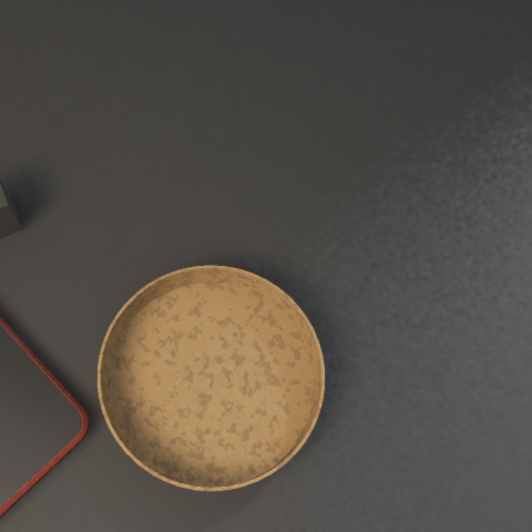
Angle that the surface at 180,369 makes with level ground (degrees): 0
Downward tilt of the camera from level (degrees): 66
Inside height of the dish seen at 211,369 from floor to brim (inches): 0.7
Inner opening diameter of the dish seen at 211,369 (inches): 3.8
